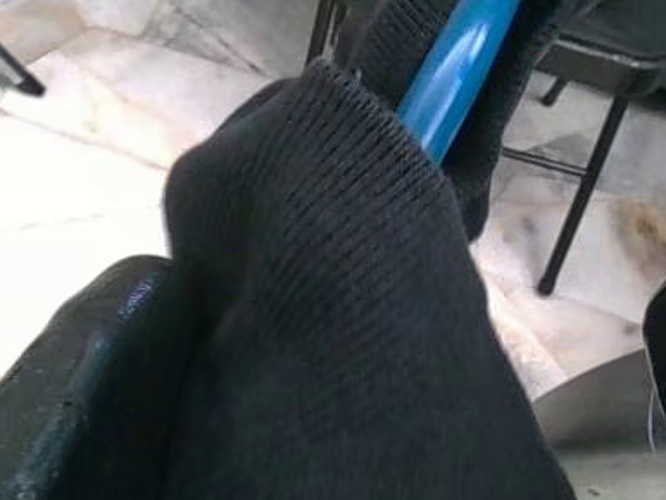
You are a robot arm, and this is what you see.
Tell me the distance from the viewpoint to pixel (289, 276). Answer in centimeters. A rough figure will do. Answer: Looks like 8 cm.
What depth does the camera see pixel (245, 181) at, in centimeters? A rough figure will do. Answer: That's 9 cm.
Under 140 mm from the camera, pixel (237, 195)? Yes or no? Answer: Yes.
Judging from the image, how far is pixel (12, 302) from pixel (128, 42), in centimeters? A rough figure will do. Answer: Close to 49 cm.
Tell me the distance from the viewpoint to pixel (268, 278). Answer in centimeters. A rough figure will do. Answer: That's 8 cm.
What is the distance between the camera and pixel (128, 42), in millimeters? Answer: Close to 1116 mm.
